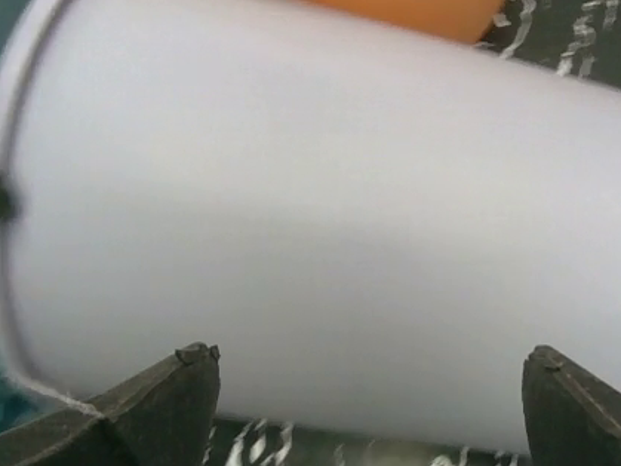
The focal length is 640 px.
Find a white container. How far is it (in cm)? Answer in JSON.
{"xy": [363, 217], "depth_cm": 24.7}
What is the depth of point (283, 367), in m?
0.271
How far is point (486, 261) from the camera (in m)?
0.253
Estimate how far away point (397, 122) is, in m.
0.252
